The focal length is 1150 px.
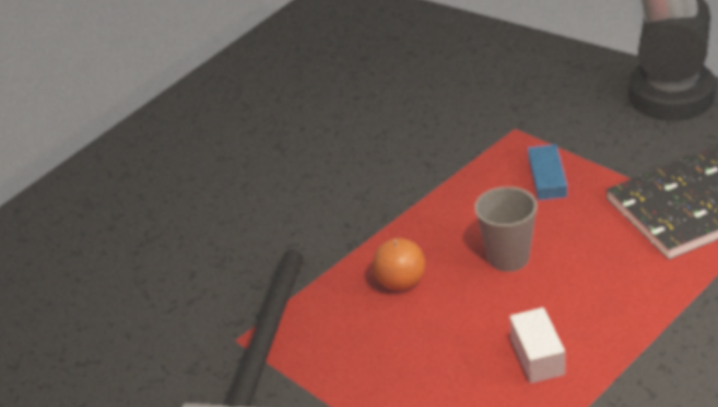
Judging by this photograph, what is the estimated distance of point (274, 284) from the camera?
1.387 meters

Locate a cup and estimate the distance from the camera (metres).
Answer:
(506, 238), 1.343 metres

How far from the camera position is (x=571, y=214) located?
145.6cm

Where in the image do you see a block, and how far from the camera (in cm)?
[537, 346], 123.5 cm

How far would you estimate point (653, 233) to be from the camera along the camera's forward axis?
54.51 inches

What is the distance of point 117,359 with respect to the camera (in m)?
1.354

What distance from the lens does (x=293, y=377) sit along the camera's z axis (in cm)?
129.7

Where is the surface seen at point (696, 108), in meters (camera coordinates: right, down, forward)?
(0.468, -0.132, 1.572)

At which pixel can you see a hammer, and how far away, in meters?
[252, 365], 1.286 meters

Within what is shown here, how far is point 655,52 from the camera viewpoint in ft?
5.027

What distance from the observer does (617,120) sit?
160.2cm

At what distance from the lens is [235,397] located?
125.0 cm
